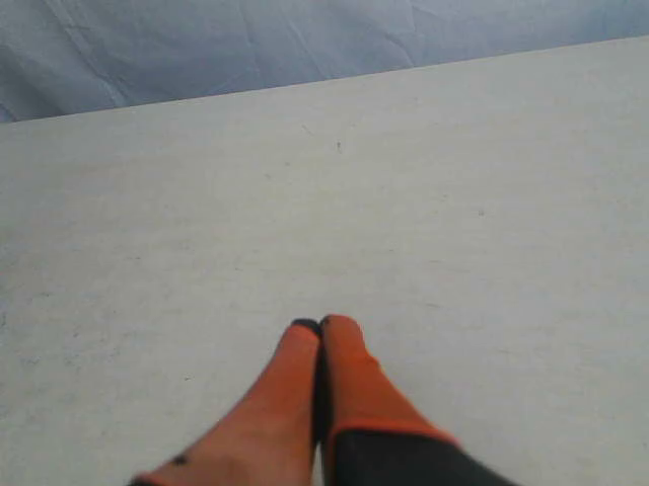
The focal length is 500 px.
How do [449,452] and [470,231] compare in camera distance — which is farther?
[470,231]

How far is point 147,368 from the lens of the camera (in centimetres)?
34.2

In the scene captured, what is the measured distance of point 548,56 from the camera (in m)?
0.627

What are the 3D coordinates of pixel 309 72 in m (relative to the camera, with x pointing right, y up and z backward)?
(-0.023, 0.249, -0.829)

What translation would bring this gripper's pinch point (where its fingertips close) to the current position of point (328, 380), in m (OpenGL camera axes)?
(0.001, 0.002, 0.025)

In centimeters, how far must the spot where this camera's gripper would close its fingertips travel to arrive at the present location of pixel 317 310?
23.8

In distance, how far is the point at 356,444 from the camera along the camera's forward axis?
6.8cm

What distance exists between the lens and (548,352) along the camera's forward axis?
29.9 cm

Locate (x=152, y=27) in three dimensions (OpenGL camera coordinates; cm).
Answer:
(-28.0, 31.9, -82.7)

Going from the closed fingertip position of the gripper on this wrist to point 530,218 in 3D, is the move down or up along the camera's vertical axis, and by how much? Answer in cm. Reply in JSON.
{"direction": "up", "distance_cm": 3.5}

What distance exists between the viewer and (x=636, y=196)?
0.393m

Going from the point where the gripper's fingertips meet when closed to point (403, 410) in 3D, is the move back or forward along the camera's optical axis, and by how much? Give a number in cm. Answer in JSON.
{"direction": "back", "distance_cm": 4.1}

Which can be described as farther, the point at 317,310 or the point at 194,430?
the point at 317,310

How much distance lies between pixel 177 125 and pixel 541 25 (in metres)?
0.557

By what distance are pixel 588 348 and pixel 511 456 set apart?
0.085 m

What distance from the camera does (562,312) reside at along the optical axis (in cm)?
32.0

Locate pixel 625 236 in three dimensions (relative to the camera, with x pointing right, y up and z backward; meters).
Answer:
(0.216, -0.010, -0.362)

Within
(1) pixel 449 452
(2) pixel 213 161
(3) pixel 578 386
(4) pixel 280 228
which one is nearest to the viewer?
(1) pixel 449 452

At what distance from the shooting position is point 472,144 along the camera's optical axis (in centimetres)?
49.5

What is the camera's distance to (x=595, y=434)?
25.7 centimetres

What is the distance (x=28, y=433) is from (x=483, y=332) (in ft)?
0.961

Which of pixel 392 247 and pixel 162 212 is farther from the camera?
pixel 162 212

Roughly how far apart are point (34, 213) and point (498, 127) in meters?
0.494

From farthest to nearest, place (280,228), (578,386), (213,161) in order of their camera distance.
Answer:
(213,161) > (280,228) > (578,386)

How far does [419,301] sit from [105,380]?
21.9cm

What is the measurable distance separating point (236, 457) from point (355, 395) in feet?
0.079

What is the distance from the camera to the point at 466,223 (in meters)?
0.403
